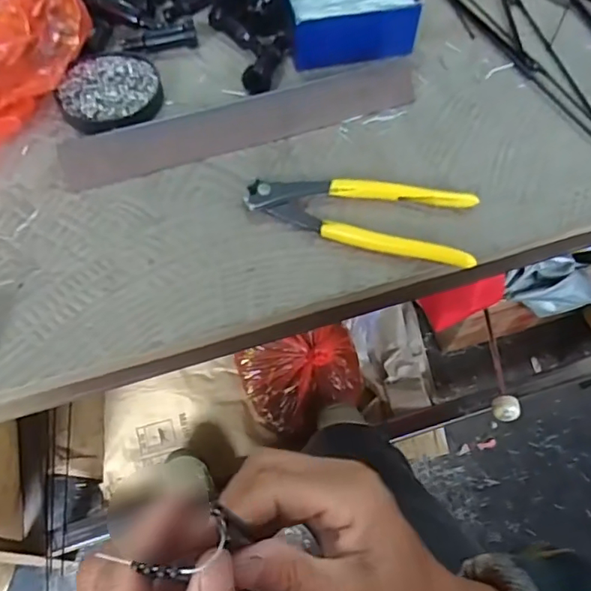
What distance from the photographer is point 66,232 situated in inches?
15.11

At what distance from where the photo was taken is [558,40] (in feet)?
1.625

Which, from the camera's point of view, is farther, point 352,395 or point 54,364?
point 352,395

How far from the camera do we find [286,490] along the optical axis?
226 millimetres

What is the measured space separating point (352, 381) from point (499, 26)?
0.721m

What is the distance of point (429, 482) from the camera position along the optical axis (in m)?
1.065

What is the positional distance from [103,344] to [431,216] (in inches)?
9.66

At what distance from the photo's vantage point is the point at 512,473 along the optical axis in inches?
42.82

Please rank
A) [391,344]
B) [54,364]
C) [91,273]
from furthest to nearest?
1. [391,344]
2. [91,273]
3. [54,364]

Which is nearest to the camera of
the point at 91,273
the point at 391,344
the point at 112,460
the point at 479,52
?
the point at 91,273

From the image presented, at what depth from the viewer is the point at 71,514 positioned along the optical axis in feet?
3.411

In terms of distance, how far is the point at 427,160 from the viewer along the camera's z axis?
1.384ft

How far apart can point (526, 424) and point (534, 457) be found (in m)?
0.065

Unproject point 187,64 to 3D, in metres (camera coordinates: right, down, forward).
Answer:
(-0.097, -0.209, 0.486)

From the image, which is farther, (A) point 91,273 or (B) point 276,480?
(A) point 91,273

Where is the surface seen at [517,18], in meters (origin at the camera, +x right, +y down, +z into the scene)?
(0.214, -0.266, 0.516)

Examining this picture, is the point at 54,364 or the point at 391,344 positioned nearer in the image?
the point at 54,364

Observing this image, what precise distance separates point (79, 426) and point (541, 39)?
101.2cm

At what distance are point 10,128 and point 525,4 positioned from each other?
48.6cm

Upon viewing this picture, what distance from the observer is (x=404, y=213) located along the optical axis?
1.295 ft

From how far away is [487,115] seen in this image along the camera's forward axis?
45.0 centimetres

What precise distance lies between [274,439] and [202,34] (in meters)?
0.721

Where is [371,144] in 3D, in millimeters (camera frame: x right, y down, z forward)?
(61, -121, 431)
